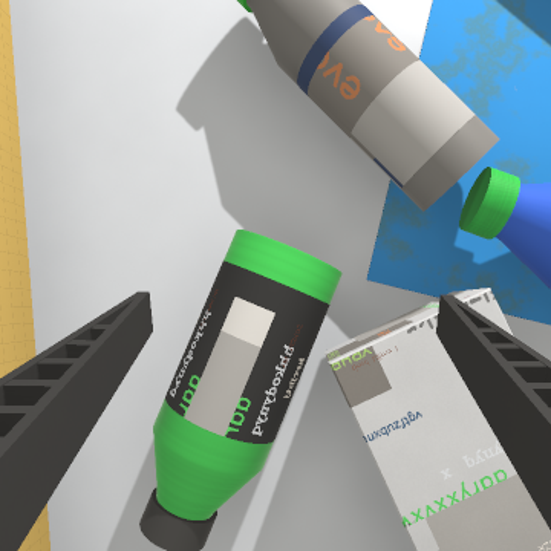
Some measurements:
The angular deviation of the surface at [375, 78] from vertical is 76 deg.
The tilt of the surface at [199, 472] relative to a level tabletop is 26 deg.
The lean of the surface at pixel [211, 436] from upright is 86 deg.
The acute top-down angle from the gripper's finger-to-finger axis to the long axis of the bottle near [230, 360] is 68 deg.
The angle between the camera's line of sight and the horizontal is 85 deg.
